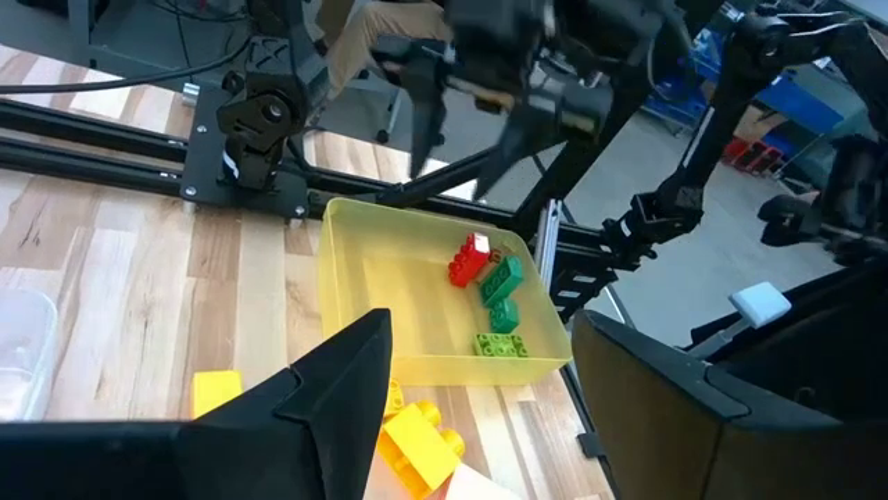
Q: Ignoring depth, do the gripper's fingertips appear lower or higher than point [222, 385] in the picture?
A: higher
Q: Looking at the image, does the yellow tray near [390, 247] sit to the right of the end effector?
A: no
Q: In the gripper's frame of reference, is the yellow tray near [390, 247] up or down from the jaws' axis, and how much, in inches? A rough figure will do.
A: down 5 inches
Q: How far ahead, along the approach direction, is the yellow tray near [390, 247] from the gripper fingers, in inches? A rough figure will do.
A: 17 inches
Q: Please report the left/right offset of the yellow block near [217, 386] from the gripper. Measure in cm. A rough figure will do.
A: left 18 centimetres
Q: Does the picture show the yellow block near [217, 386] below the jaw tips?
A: yes
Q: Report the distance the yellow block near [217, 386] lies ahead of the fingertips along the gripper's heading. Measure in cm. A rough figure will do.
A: 17 centimetres
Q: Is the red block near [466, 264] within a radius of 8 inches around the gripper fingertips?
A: no
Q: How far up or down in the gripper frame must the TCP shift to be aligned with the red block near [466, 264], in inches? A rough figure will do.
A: down 5 inches
